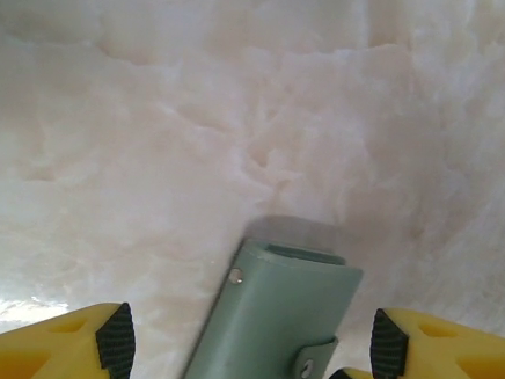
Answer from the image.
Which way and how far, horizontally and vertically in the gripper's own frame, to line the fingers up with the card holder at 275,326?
0.4 in right and 3.4 in down
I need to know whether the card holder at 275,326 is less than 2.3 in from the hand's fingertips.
No
